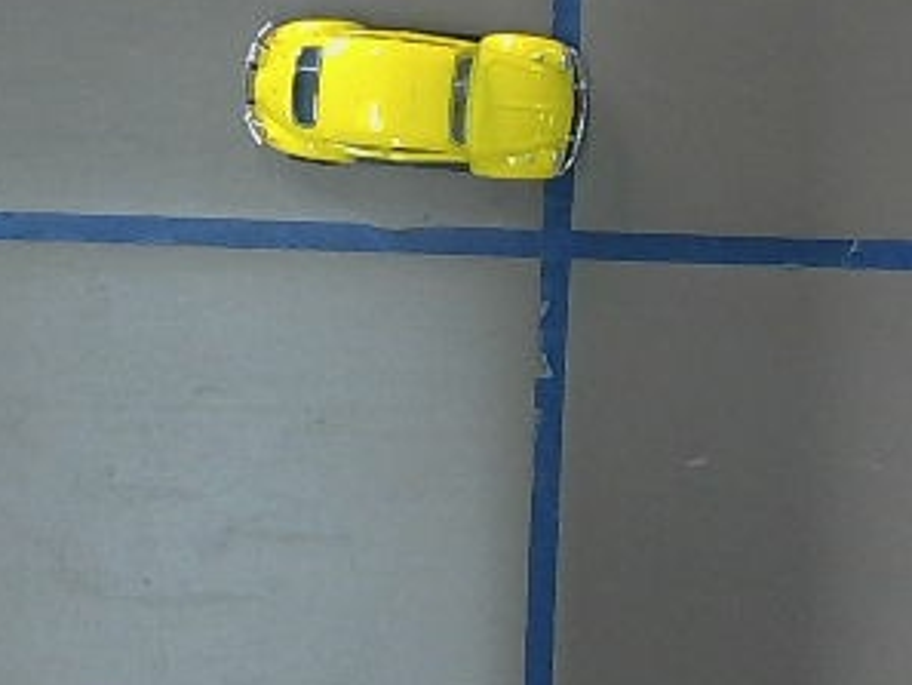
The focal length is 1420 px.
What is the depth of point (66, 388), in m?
0.496
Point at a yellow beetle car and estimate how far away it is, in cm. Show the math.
Location: (339, 90)
Edges: (248, 85), (584, 111)
Size in the image = sqrt((584 - 248)^2 + (111 - 85)^2) = 337 px
True size ≈ 11.1 cm
Distance = focal length * true size / size in the image = 1420 * 11.1 / 337 = 46.8 cm
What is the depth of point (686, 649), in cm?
49.7
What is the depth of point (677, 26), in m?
0.484
